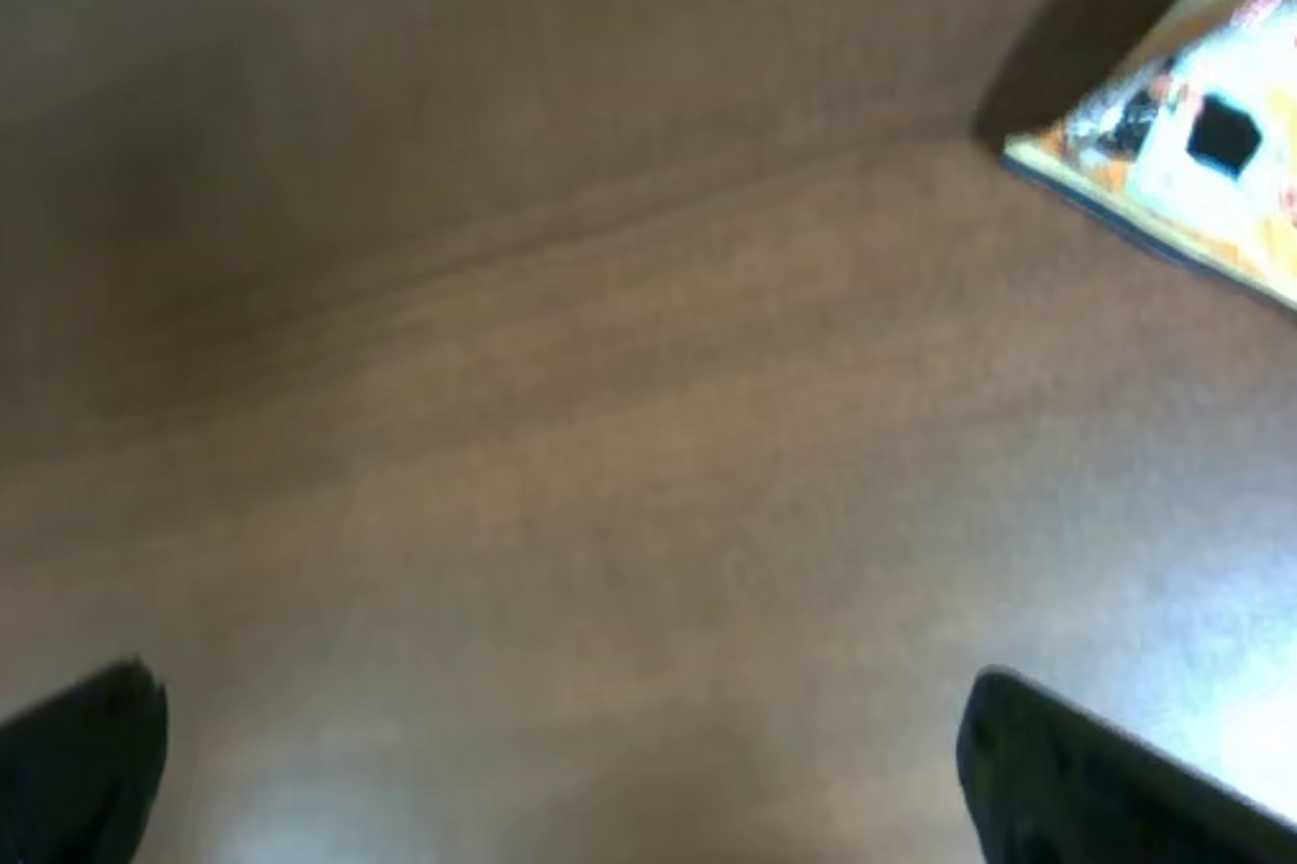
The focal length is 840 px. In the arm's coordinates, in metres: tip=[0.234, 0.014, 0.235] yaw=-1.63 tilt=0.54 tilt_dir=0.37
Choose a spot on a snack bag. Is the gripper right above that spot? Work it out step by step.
Snack bag: at (1218, 152)
Where the gripper would land: (708, 526)
Error right in the picture ~ 0.164 m
Error up in the picture ~ 0.127 m
Picture right, in the arm's axes = (cos(yaw), sin(yaw)) = (cos(-1.63), sin(-1.63)) = (-0.059, -0.998)
Picture up, in the arm's axes = (-sin(yaw), cos(yaw)) = (0.998, -0.059)
Move = error right * picture right + error up * picture up = 0.164 * (-0.059, -0.998) + 0.127 * (0.998, -0.059) = (0.117, -0.171) m
Goal = tip + move = (0.234, 0.014) + (0.117, -0.171) = (0.351, -0.157) m
Distance to move = sqrt(0.117**2 + (-0.171)**2) = 0.207 m
Lined up (within 0.02 m)? 0.207 >= 0.02, so no
